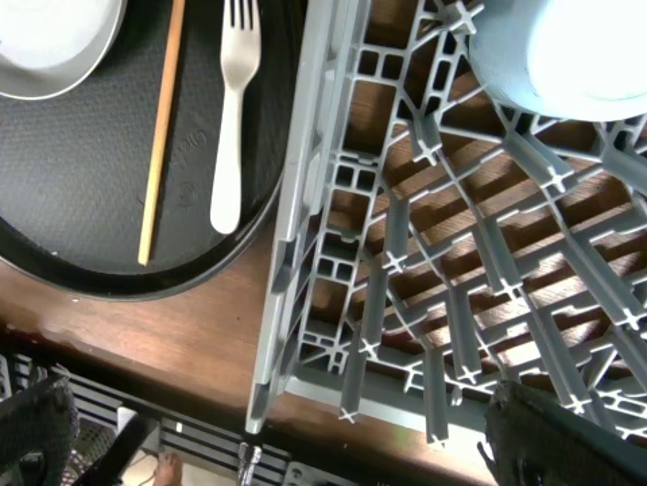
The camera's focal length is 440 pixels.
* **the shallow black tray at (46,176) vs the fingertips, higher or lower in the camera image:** higher
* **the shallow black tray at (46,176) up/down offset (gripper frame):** down by 1.1 in
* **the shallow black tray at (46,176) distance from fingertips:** 13.2 in
